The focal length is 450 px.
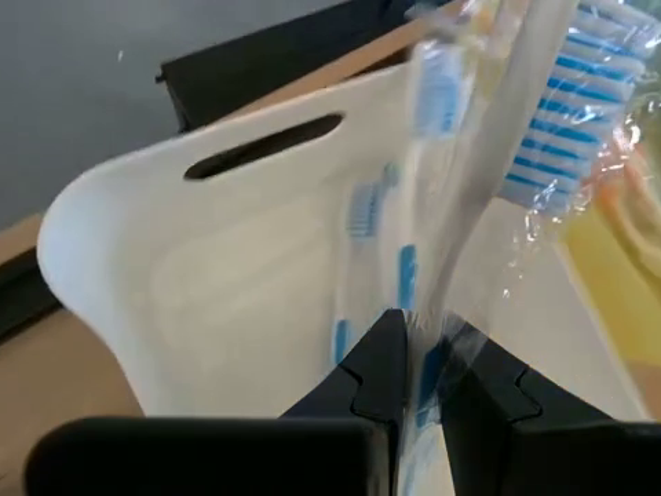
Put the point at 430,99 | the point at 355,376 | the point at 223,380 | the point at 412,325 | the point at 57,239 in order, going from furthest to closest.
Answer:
the point at 223,380 → the point at 430,99 → the point at 57,239 → the point at 412,325 → the point at 355,376

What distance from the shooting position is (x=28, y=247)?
17.2 centimetres

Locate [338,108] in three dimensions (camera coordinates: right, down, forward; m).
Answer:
(0.003, -0.046, 0.146)

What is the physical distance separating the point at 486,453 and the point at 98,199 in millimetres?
112

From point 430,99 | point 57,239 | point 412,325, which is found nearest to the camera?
point 412,325

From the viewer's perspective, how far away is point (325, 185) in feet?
0.668

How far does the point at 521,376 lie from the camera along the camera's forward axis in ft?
0.224

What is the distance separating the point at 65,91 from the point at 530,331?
726mm

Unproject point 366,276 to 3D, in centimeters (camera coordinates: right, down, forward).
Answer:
(1.7, 1.3, 19.8)

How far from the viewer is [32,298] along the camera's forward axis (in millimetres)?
172

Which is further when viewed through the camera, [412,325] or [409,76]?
[409,76]

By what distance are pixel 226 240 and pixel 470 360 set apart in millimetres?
143

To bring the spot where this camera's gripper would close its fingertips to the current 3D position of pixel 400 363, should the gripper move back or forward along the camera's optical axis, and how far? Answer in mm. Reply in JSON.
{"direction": "back", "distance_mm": 33}

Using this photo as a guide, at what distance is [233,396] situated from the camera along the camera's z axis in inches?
7.35

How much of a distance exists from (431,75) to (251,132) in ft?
0.198

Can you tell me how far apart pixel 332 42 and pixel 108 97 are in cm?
57.1

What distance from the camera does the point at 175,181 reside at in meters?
0.141

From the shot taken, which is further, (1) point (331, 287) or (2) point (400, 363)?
(1) point (331, 287)

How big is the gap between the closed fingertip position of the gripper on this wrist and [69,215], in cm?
9.1

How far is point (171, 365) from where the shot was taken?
0.606ft

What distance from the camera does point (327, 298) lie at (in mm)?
201

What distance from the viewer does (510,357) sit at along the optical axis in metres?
0.076

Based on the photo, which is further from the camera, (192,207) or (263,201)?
(263,201)

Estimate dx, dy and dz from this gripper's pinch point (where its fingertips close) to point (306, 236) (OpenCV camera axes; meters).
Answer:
(-0.031, -0.025, 0.097)

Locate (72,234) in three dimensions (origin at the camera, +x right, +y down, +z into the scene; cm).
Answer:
(-6.6, -0.3, 12.0)

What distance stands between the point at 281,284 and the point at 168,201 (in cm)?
6.5

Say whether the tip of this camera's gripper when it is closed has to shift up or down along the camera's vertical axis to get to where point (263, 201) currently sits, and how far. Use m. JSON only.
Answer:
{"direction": "up", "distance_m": 0.040}
